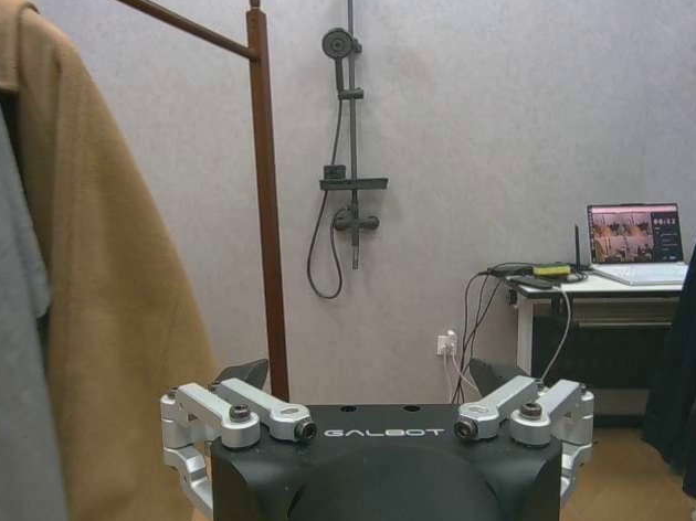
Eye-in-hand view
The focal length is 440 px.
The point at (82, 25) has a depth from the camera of 1.88 m.
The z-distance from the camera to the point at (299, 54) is 1.81 m.
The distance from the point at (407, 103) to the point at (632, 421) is 1.70 m.
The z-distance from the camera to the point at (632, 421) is 1.89 m.
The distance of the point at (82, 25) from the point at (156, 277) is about 1.98 m.
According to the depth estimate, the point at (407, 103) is 1.81 m from the camera.
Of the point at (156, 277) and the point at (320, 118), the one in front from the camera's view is the point at (156, 277).
